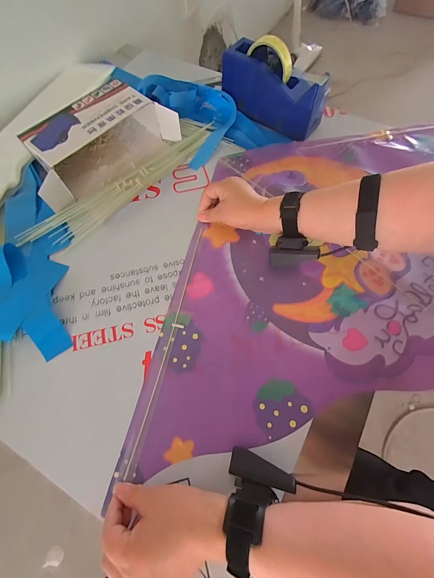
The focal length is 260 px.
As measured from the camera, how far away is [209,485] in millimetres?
300

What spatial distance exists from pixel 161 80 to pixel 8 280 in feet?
1.64

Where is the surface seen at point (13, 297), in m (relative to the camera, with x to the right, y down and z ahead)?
(-0.296, 0.013, 0.385)

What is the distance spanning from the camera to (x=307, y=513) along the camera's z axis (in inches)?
9.82

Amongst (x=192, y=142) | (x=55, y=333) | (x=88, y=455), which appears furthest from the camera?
(x=192, y=142)

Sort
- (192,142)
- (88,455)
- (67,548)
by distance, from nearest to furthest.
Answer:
(88,455)
(192,142)
(67,548)

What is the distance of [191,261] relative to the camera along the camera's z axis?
42.8 cm

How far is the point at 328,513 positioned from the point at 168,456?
17.6 cm

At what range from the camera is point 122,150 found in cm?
51.3

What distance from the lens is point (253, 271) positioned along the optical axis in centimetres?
41.3

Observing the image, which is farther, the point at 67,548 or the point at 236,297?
the point at 67,548

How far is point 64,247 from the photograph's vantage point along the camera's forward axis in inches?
17.00

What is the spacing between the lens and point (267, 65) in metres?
0.47

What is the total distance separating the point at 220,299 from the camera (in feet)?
1.29

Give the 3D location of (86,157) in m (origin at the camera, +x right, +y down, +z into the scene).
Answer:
(-0.252, -0.253, 0.511)

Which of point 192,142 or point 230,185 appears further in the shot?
point 192,142

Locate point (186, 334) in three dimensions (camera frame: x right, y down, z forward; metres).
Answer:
(-0.044, 0.065, 0.376)

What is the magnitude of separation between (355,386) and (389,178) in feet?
0.84

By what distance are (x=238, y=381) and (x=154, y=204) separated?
333mm

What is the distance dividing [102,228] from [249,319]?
0.29 meters

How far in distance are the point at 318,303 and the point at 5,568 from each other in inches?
36.39

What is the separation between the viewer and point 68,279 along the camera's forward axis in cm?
41.3

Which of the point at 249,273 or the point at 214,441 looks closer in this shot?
the point at 214,441
